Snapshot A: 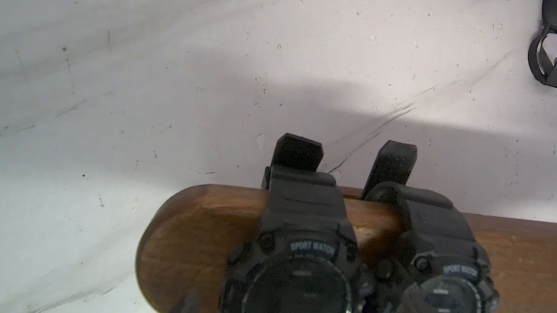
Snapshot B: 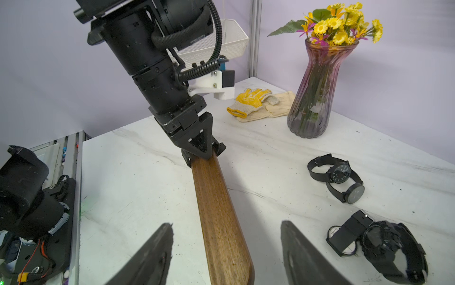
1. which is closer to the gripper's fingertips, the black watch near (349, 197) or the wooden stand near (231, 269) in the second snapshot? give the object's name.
the wooden stand
